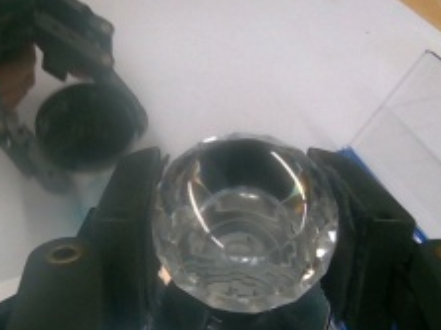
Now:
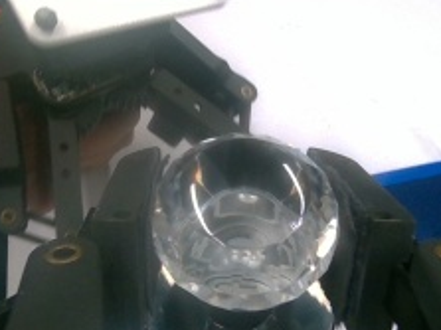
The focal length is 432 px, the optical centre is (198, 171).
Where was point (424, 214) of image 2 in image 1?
hidden
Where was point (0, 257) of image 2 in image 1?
out of view
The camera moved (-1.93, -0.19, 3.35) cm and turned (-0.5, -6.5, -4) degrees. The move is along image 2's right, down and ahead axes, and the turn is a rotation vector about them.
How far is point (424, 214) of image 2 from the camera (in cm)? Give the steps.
In image 1: hidden, so can't triangulate
Estimated depth ≈ 23.9 cm
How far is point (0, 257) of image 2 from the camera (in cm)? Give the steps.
In image 1: out of view, so can't triangulate
Estimated depth ≈ 27.2 cm
